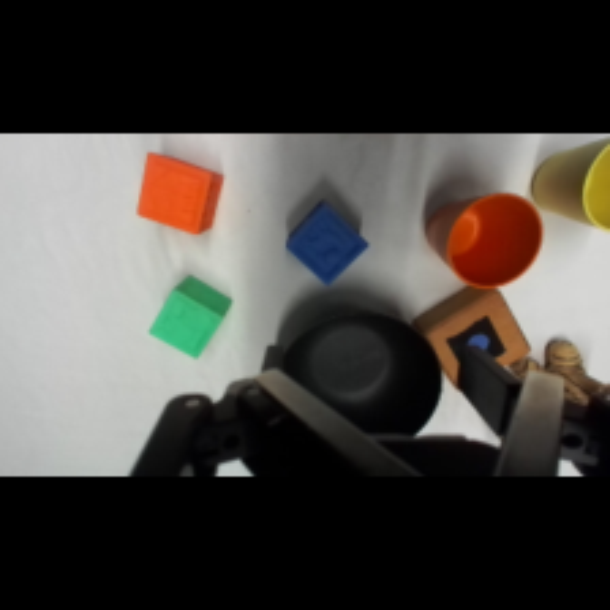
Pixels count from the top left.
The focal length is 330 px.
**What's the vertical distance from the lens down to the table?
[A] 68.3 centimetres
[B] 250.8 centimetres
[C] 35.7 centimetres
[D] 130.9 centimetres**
[C]

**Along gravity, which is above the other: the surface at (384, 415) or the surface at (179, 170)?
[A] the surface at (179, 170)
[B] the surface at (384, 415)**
[A]

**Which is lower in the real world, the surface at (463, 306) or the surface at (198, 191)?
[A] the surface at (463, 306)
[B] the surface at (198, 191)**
[A]

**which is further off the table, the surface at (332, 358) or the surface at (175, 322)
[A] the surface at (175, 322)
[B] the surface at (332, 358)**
[A]

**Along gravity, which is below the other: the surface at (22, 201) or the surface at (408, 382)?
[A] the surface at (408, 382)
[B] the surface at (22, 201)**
[B]

